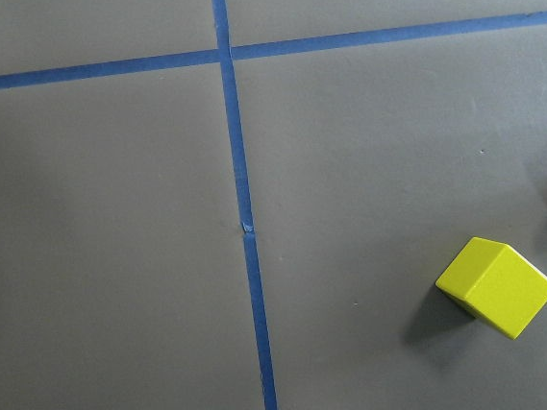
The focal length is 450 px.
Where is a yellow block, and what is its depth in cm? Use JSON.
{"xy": [489, 279], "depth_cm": 30.8}
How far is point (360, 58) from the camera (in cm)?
34.1
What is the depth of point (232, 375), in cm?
35.7
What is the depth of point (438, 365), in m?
0.362
